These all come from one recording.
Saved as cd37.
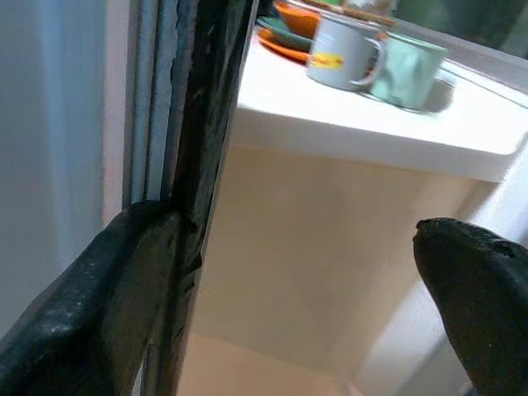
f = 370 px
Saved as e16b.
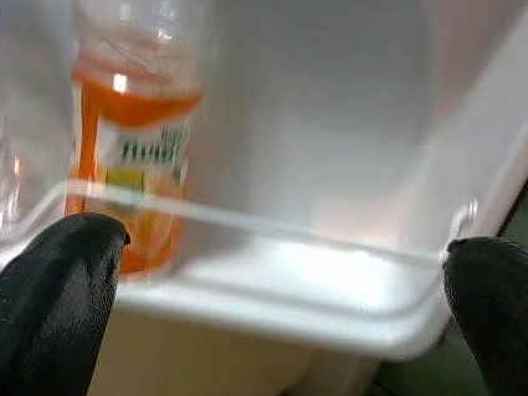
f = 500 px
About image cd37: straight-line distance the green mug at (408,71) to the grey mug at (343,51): 0.080 metres
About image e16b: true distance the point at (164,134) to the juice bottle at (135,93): 0.022 metres
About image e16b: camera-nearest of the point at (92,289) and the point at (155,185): the point at (92,289)
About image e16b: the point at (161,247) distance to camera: 0.234 metres
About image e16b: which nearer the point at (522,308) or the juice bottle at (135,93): the point at (522,308)
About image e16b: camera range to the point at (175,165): 0.226 metres
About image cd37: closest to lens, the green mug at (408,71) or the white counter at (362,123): the white counter
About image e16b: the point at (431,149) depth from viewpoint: 0.250 metres
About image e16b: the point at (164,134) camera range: 0.214 metres
